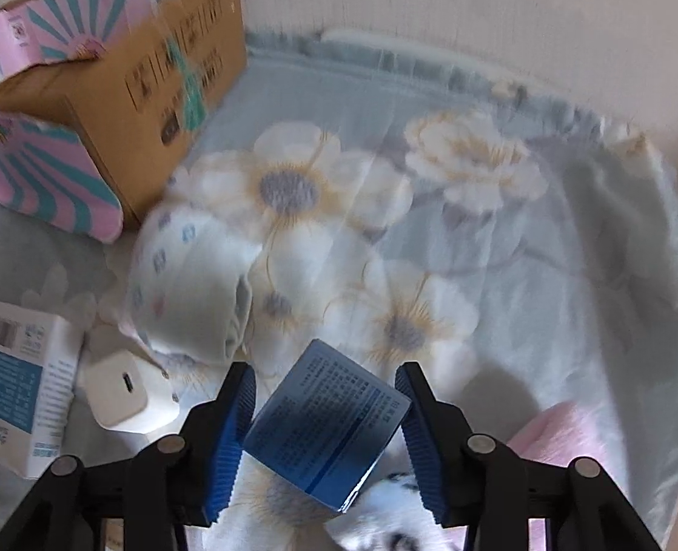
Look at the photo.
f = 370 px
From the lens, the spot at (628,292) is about 17.9 cm away.
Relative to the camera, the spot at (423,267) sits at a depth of 18.6 cm.
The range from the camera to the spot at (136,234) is 18.4 cm.
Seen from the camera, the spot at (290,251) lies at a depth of 18.5 cm.
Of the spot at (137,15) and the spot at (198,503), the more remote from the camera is the spot at (137,15).
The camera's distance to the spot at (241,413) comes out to 9.5 cm.
